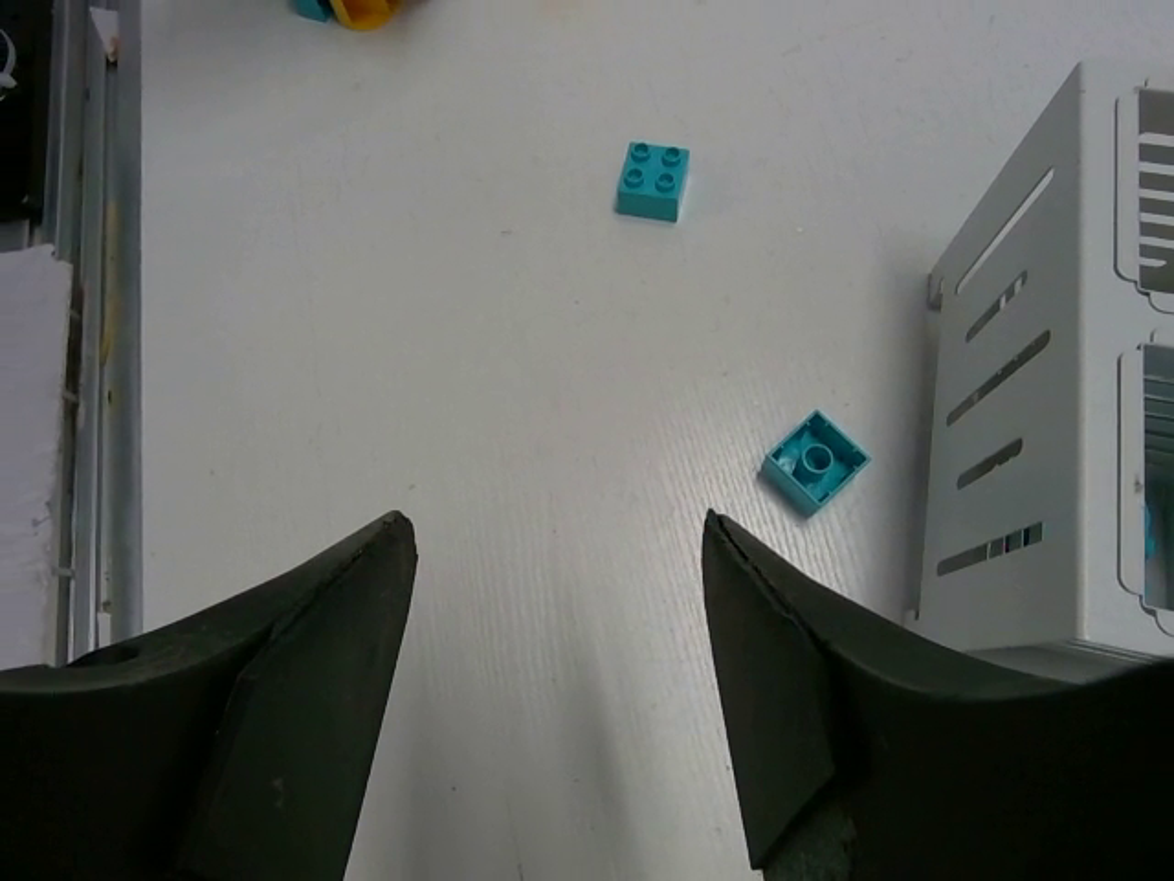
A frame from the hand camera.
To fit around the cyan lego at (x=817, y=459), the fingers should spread 3.6 cm.
